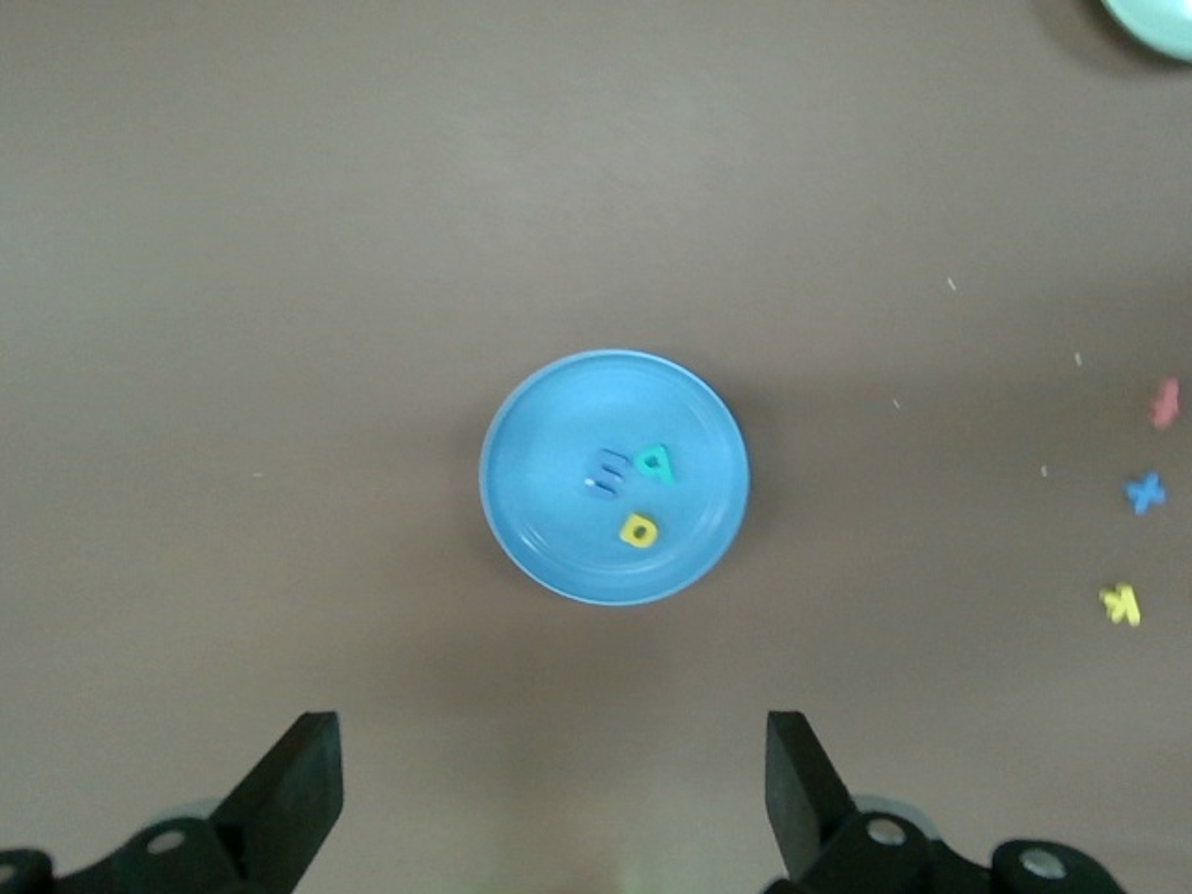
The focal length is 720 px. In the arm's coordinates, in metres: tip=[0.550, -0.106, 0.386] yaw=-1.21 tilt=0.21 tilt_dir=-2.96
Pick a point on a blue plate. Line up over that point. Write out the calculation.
Blue plate: at (615, 464)
Spot straight below the gripper: (606, 389)
Offset right in the picture ≈ 0.006 m
Offset up in the picture ≈ -0.058 m
Picture right, in the arm's axes = (cos(yaw), sin(yaw)) = (cos(-1.21), sin(-1.21)) = (0.353, -0.936)
Picture up, in the arm's axes = (-sin(yaw), cos(yaw)) = (0.936, 0.353)
Move = offset right · picture right + offset up · picture up = 0.006 · (0.353, -0.936) + (-0.058) · (0.936, 0.353) = (-0.052, -0.026) m
Goal = tip + move = (0.550, -0.106) + (-0.052, -0.026) = (0.498, -0.132) m
Distance to move = √((-0.052)² + (-0.026)²) = 0.058 m
Lined up before moving (within 0.02 m)? 0.058 ≥ 0.02, so no
